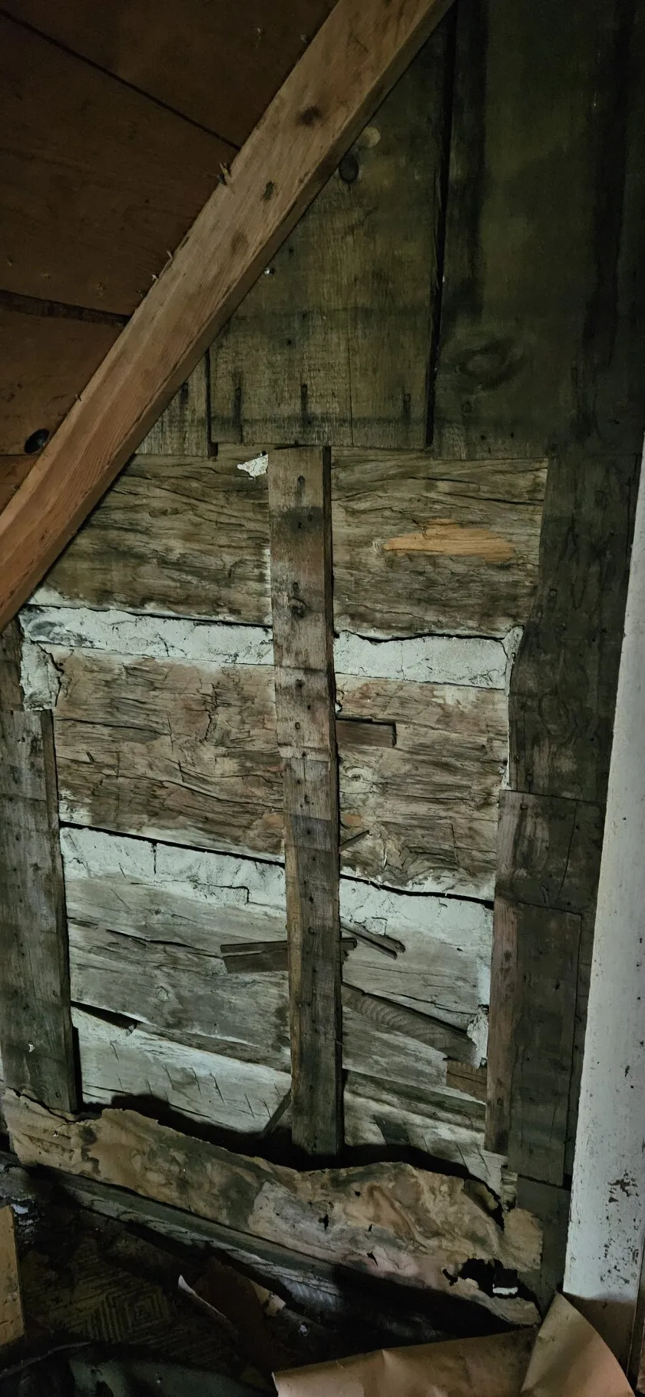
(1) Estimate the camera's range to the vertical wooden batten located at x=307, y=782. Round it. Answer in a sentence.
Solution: It's about 6 ft away.
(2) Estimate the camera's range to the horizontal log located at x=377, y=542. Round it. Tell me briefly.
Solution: Somewhere near 6 ft.
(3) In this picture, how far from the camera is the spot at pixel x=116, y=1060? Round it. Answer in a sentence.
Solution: It's roughly 8 ft from the lens.
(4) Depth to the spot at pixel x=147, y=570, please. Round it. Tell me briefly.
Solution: Approximately 7 ft.
